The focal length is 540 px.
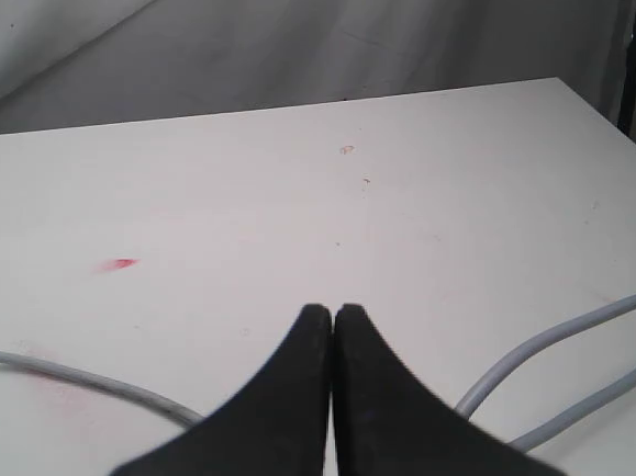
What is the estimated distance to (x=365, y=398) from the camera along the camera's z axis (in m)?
0.078

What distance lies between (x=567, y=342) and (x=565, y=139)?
274 mm

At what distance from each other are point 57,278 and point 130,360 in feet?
0.397

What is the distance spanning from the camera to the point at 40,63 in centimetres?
87.0

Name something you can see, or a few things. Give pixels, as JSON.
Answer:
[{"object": "cord", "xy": [554, 335]}]

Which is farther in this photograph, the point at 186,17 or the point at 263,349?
the point at 186,17

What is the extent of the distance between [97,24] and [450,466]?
3.082 ft

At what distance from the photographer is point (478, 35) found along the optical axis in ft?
2.950

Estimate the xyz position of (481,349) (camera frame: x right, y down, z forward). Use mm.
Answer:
(102, 69, 340)

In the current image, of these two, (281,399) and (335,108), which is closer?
(281,399)

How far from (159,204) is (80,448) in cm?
24.8

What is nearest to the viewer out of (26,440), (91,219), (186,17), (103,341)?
(26,440)

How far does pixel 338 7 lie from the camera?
87.2 centimetres

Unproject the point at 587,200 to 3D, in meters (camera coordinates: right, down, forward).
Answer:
(0.226, -0.032, 0.454)

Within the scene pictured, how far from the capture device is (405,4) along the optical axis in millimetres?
871

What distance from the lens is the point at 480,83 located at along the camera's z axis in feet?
3.122

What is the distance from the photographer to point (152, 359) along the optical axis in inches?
14.09

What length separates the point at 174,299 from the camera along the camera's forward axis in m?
0.402
